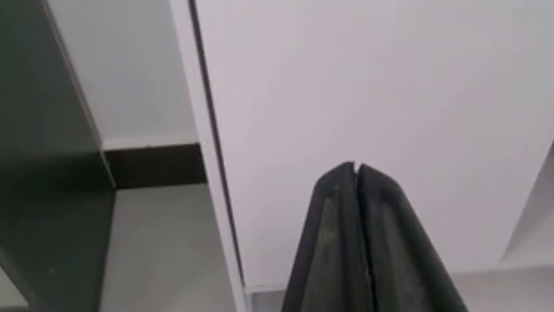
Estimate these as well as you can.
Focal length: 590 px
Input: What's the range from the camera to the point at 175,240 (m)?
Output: 0.594 metres.
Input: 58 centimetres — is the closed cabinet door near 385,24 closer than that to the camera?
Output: Yes.
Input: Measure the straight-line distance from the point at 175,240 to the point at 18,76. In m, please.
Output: 0.229 metres.
